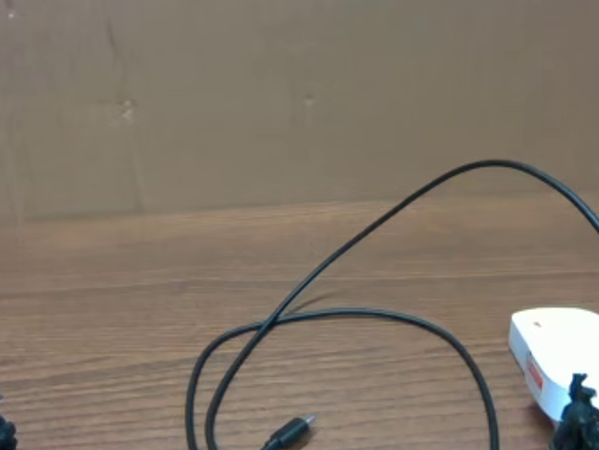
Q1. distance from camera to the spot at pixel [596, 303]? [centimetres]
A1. 43.5

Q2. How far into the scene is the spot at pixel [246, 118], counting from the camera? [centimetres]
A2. 59.8

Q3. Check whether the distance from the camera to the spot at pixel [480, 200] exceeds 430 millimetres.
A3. yes

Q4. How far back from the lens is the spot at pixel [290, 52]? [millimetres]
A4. 569

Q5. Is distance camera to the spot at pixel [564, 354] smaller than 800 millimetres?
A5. yes

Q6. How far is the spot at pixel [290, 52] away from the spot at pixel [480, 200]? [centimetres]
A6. 24.8

